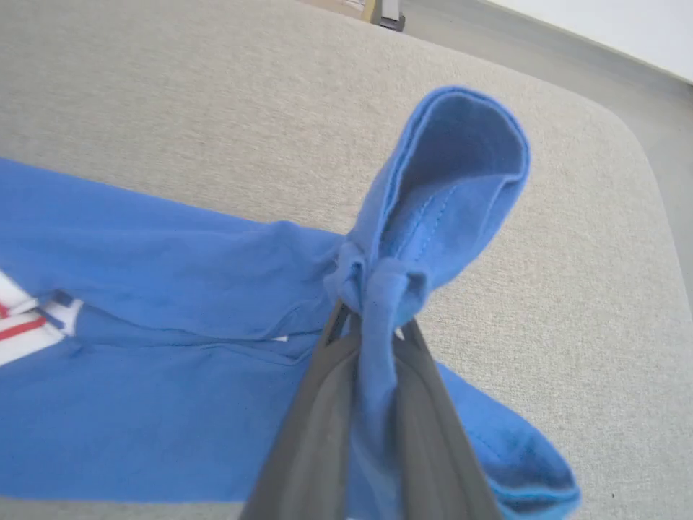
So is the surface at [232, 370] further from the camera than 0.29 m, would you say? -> no
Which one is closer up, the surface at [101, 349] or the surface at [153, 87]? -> The surface at [101, 349] is closer.
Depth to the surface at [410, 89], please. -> About 0.302 m from the camera.
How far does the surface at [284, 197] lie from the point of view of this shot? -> 0.237 m or so.
